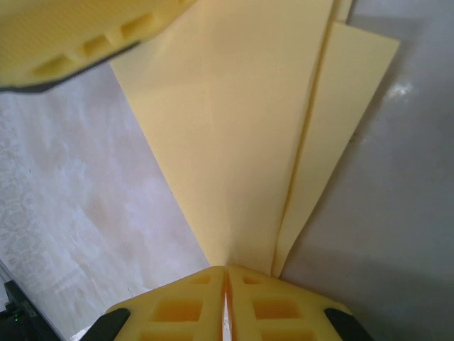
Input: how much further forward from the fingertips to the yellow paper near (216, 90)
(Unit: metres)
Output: The yellow paper near (216, 90) is 0.009m ahead.
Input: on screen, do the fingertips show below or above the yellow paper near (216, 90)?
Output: The fingertips appear below the yellow paper near (216, 90) in the picture.
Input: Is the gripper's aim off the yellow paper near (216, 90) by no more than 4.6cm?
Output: no
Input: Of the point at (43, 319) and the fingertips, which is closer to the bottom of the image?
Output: The point at (43, 319) is closer to the bottom edge than the fingertips.
